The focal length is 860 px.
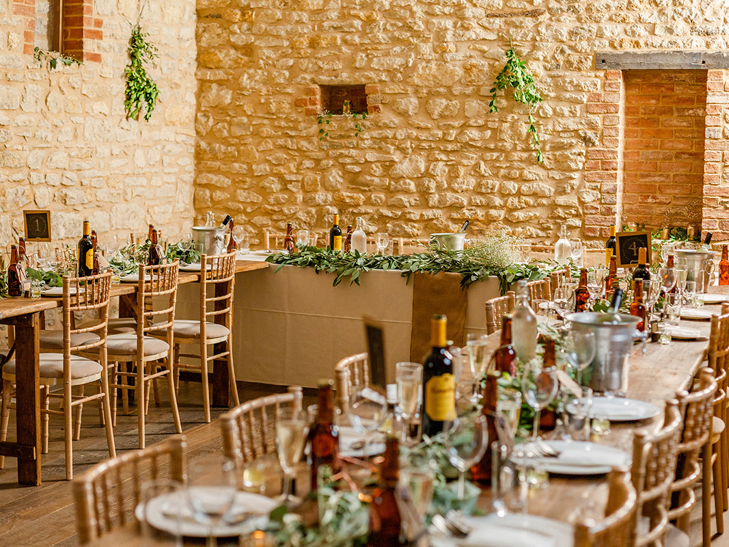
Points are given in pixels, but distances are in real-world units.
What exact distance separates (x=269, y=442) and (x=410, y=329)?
1.31 meters

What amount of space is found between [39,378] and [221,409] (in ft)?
5.01

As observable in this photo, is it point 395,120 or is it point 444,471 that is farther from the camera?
point 395,120

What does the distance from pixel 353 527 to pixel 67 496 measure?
2784 mm

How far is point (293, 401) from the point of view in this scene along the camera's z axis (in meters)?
2.09

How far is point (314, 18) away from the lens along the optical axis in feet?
25.7

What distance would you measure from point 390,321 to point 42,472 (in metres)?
2.25

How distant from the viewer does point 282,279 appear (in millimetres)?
5657

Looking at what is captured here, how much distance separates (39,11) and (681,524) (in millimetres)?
5838

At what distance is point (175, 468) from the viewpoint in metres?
1.78

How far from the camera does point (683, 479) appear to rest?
227 cm

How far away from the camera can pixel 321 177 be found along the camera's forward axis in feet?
26.1

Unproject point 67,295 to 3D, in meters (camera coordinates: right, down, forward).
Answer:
(-1.36, 0.10, 3.91)

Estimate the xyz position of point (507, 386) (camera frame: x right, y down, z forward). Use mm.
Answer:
(370, 291, 2210)

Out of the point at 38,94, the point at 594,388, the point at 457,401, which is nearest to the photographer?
the point at 457,401

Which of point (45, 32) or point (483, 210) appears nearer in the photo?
point (45, 32)

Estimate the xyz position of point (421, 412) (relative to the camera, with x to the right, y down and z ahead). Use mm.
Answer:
(145, 355, 2187)

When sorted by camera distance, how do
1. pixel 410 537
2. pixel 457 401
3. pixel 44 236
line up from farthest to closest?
pixel 44 236
pixel 457 401
pixel 410 537

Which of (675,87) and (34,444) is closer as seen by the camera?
(34,444)

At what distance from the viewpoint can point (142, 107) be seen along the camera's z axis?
7.32 meters

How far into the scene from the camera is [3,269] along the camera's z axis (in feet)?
14.9

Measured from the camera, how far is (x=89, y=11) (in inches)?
256

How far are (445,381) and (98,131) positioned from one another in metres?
5.51
